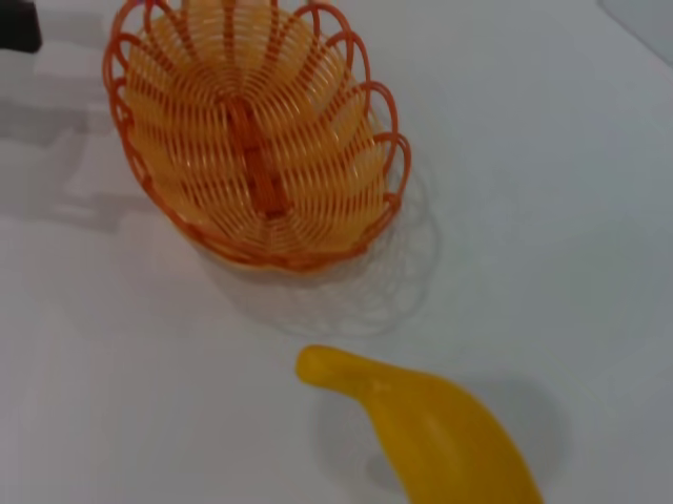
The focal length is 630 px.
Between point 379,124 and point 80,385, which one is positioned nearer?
point 80,385

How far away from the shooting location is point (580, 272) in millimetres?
299

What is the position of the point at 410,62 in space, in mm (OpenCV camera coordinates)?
(39, -109, 364)

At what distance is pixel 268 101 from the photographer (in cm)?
32.3

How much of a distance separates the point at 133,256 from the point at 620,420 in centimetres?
21.6

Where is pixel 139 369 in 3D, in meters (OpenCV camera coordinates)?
(-0.080, 0.046, 0.252)

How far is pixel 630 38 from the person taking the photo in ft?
1.303

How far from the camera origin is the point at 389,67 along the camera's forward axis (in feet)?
1.180

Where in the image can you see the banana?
(441,435)

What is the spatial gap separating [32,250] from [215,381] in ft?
0.328

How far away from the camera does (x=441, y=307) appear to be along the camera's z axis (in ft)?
0.924

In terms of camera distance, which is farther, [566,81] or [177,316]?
[566,81]

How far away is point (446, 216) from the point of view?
0.308 meters

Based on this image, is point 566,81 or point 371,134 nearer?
point 371,134

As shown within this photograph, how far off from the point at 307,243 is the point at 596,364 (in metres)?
0.135

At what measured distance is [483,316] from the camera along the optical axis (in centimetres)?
28.1

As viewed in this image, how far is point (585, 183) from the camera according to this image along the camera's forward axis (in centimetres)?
32.9

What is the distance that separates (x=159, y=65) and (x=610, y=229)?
0.233 meters
